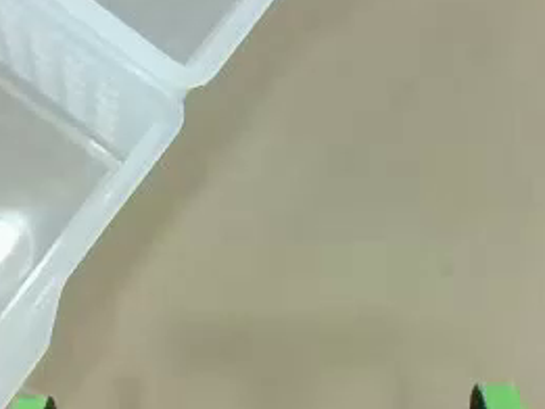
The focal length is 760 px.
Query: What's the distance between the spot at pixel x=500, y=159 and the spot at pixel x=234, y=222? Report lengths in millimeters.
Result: Roughly 106 millimeters
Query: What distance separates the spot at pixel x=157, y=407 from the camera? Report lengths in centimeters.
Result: Roughly 25.0 centimeters
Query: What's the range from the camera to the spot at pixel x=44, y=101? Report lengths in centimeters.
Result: Roughly 25.2 centimeters
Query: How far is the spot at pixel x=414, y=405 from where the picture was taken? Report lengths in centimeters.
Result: Roughly 26.7 centimeters
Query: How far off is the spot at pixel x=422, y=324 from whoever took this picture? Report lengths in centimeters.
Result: Roughly 27.1 centimeters
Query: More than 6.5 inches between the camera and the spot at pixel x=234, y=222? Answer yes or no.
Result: Yes
